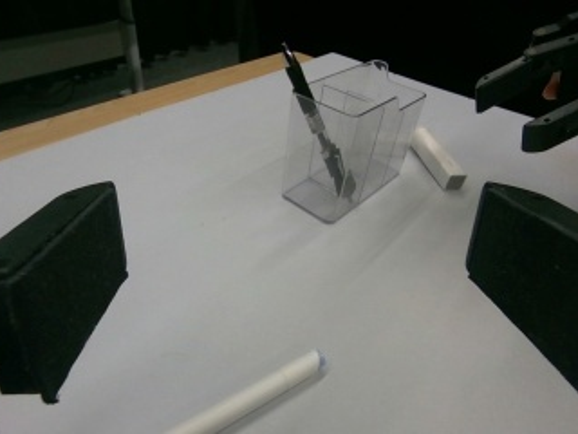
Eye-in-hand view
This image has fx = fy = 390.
Question: Along the viewing direction, how far away is the spot at <143, 257>? Use a full sentence.
Answer: By my estimate, the spot at <143, 257> is 29.2 centimetres from the camera.

Question: Along the viewing direction, how far away is the spot at <190, 71>? Use a full sentence.
Answer: By my estimate, the spot at <190, 71> is 240.8 centimetres from the camera.

Question: Along the viewing direction, how far away is the spot at <307, 266>? Use a full sentence.
Answer: By my estimate, the spot at <307, 266> is 30.3 centimetres from the camera.

